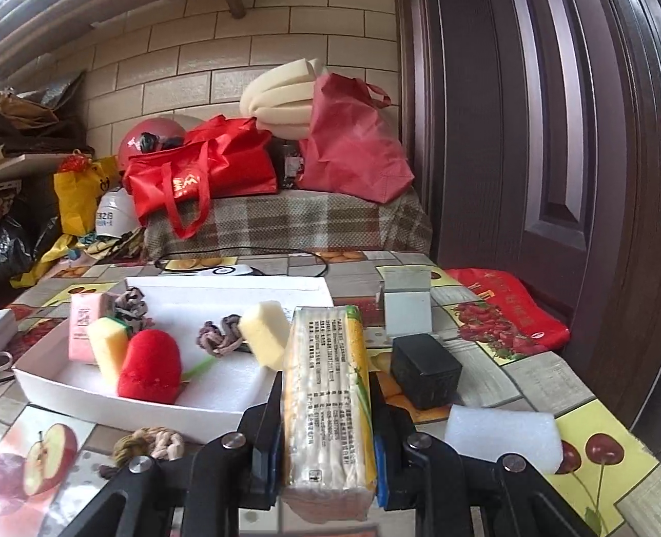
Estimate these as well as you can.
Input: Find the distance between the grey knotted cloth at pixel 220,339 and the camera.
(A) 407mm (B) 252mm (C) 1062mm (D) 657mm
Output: B
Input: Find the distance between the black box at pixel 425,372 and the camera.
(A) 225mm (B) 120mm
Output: A
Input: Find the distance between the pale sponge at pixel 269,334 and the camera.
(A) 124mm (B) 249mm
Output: B
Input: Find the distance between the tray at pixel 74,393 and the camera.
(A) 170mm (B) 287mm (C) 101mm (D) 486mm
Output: A
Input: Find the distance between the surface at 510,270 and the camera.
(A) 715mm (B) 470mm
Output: A
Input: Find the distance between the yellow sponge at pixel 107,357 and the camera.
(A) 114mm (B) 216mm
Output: B
